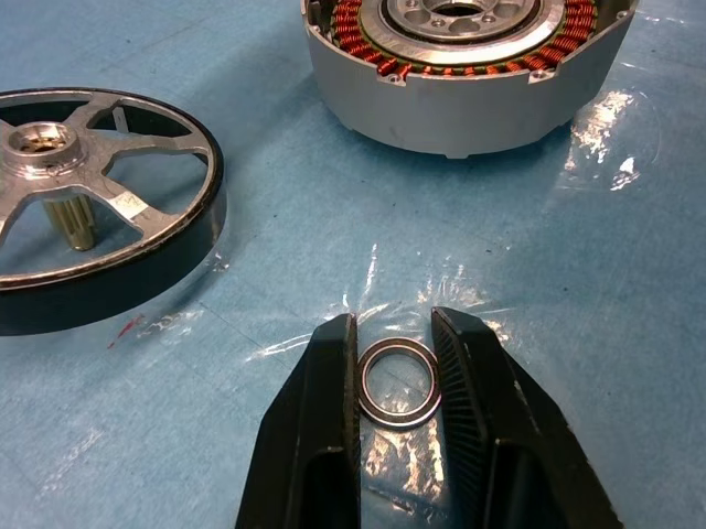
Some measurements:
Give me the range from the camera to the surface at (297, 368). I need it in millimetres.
84 millimetres

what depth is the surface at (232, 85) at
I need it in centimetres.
16.5 centimetres

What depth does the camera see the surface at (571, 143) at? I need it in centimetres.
14.2 centimetres

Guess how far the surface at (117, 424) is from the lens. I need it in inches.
4.1 inches

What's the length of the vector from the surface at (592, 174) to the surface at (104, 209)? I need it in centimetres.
15.3 centimetres

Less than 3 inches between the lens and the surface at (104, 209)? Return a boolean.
false

